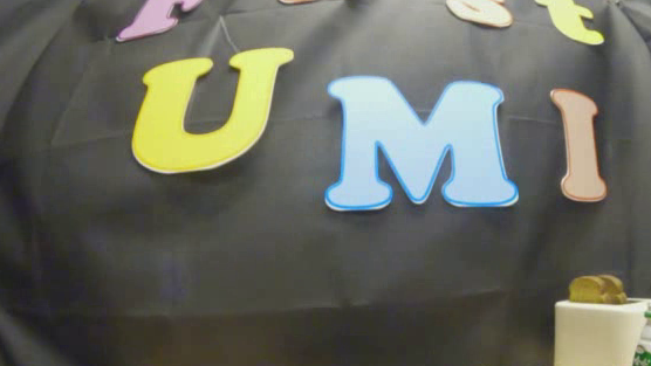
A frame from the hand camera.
Q1. Is the point at (327, 77) nearer to the point the photo was taken from than the point at (452, 190)?
A1. no

Q2. In this picture, how far from the camera is the point at (234, 163)?
A2. 29.2 in

Q3. In this picture, how far from the camera is the point at (475, 149)?
A3. 28.9 in

Q4. what is distance of the point at (437, 263) to the camera
A4. 25.9 in

